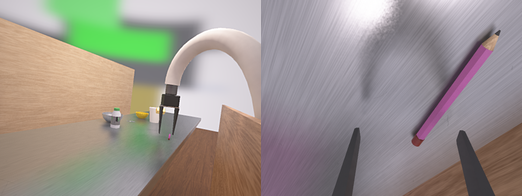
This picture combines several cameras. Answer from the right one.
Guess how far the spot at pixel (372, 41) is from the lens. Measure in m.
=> About 0.104 m from the camera.
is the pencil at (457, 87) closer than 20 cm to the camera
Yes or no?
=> Yes.
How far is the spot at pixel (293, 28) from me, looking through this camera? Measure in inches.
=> I'd estimate 3.9 in.
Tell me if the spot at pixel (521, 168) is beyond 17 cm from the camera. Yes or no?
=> Yes.
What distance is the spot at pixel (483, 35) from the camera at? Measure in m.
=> The camera is 0.100 m from the spot at pixel (483, 35).
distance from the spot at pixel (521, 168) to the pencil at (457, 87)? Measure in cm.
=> It's about 25.5 cm.
